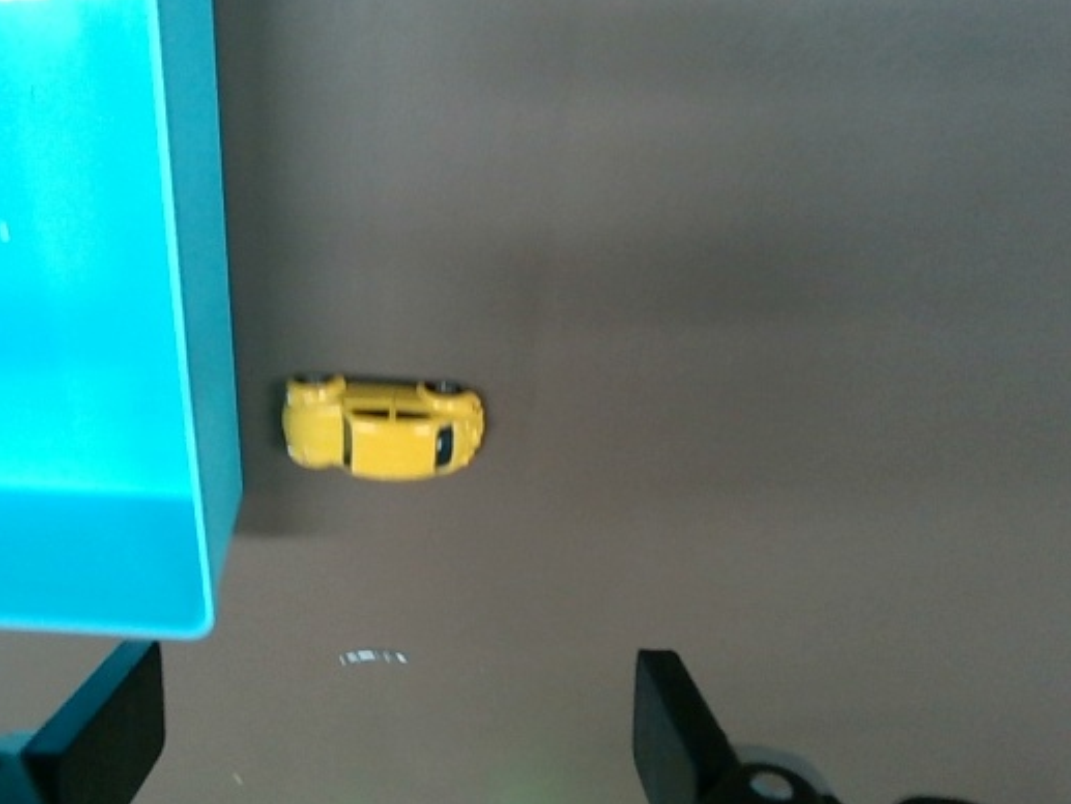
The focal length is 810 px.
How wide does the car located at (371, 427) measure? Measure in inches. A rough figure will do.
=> 2 inches
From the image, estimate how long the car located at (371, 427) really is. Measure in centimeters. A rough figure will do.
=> 10 centimeters
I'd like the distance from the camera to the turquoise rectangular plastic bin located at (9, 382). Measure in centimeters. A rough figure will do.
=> 43 centimeters
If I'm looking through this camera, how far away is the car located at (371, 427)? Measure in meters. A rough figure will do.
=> 0.41 meters
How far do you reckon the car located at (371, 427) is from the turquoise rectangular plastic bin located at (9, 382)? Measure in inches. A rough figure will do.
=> 8 inches
